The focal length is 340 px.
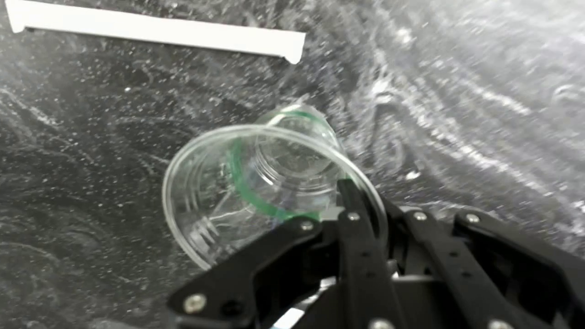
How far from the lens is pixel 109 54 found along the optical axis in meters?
0.290

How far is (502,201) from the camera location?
33.4cm

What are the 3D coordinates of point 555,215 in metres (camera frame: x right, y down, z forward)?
(0.263, 0.051, 0.339)

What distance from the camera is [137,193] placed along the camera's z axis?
33.6 centimetres

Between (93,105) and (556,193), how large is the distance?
45.0 cm

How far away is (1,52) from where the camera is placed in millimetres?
290

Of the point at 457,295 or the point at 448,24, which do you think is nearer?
the point at 457,295

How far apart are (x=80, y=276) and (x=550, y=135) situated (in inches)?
19.69

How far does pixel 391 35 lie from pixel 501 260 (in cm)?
22.5

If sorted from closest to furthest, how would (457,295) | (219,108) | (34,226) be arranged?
(457,295), (219,108), (34,226)

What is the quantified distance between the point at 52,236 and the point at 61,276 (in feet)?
0.165

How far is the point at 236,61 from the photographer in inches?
11.49

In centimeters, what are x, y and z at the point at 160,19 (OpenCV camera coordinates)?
(-11.2, -12.2, 27.9)

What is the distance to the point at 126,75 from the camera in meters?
0.297

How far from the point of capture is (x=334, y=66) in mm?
291

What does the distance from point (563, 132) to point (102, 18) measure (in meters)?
0.418

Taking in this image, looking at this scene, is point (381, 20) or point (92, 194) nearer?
point (381, 20)

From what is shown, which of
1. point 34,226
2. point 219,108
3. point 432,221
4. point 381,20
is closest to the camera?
point 432,221

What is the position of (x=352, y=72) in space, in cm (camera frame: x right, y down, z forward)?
(5.0, -8.1, 29.3)

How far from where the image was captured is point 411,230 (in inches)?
4.56

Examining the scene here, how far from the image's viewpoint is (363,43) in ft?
0.933

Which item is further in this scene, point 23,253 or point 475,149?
point 23,253

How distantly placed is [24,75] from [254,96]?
0.202 metres
